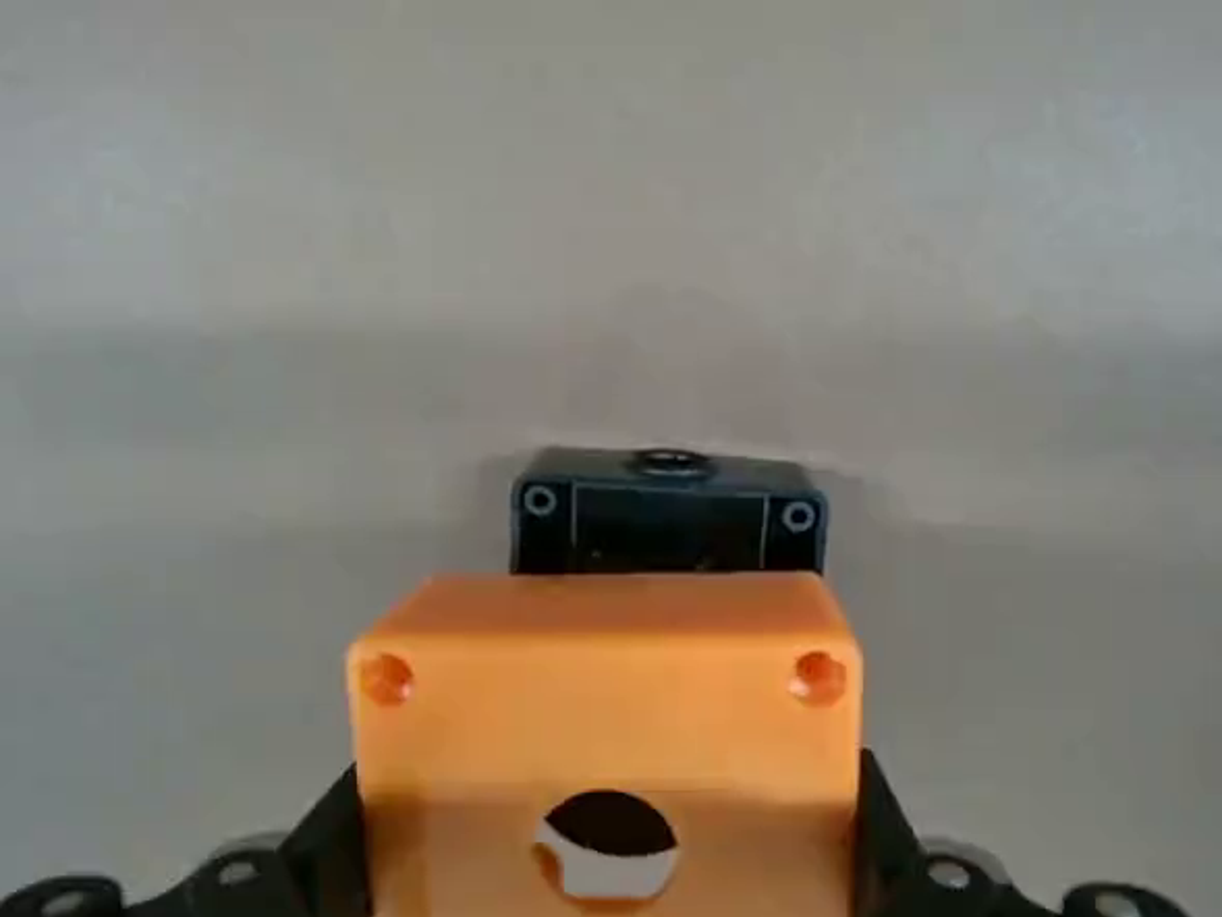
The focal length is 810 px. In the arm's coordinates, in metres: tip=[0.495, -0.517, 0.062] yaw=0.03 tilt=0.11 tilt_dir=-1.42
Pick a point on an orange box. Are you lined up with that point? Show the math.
Orange box: pixel (611, 762)
Where the gripper would land: (624, 766)
Error right in the picture: about 0.000 m
Error up in the picture: about 0.021 m
Picture right, in the arm's axes = (cos(yaw), sin(yaw)) = (cos(0.03), sin(0.03)) = (1.000, 0.030)
Picture up, in the arm's axes = (-sin(yaw), cos(yaw)) = (-0.030, 1.000)
Move = error right * picture right + error up * picture up = 0.000 * (1.000, 0.030) + 0.021 * (-0.030, 1.000) = (-0.001, 0.021) m
Goal = tip + move = (0.495, -0.517) + (-0.001, 0.021) = (0.494, -0.496) m
Length of the move = sqrt((-0.001)^2 + 0.021^2) = 0.021 m
Lined up (within 0.02 m)? 0.021 >= 0.02, so no
